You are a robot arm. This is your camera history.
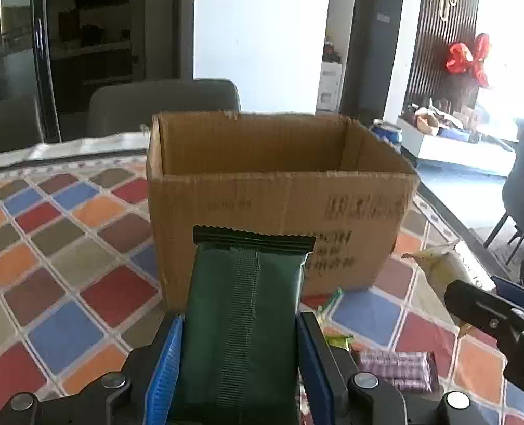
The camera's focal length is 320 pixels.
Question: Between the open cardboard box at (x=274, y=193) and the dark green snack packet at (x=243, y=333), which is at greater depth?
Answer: open cardboard box

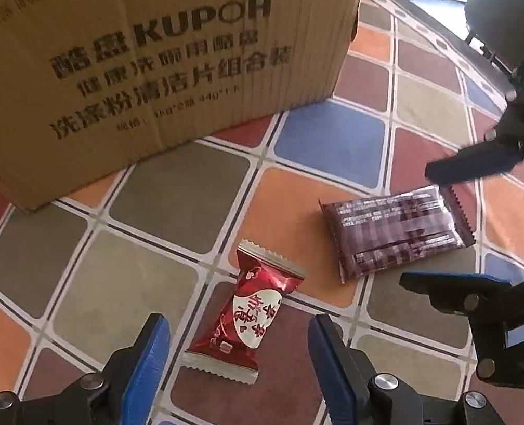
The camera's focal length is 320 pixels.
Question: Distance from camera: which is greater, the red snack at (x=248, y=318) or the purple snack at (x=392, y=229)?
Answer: purple snack

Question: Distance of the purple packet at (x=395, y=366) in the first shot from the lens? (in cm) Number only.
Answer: 25.5

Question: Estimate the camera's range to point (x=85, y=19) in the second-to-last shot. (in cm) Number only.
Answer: 258.3

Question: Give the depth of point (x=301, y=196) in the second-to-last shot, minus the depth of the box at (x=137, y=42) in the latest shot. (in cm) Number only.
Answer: 12.5

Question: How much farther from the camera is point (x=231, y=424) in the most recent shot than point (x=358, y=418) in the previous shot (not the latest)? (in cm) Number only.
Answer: 5.9

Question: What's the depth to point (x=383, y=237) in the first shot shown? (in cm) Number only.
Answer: 29.3

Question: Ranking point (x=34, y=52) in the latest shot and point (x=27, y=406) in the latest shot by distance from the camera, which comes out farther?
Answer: point (x=34, y=52) in the latest shot

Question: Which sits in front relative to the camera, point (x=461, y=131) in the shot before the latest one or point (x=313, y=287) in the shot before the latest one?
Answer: point (x=313, y=287) in the shot before the latest one

